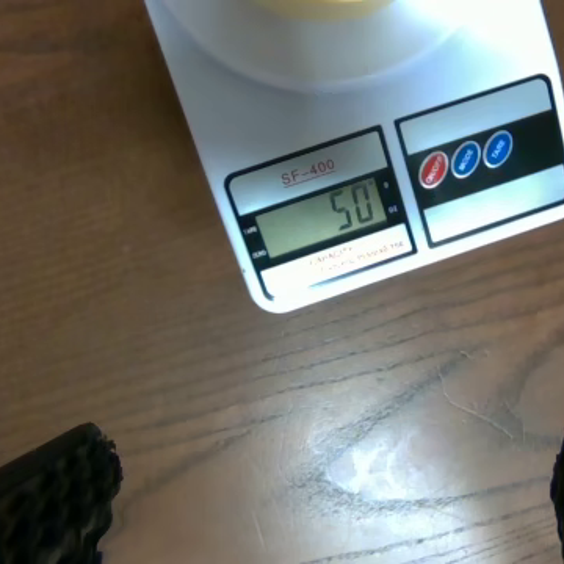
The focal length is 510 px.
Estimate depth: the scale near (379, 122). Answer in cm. 20.5 centimeters
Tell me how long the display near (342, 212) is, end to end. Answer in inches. 2.0 inches
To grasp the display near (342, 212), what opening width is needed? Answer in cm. 1.8 centimeters
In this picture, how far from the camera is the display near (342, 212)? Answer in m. 0.211 meters
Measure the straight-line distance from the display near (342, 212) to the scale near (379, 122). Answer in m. 0.039 meters
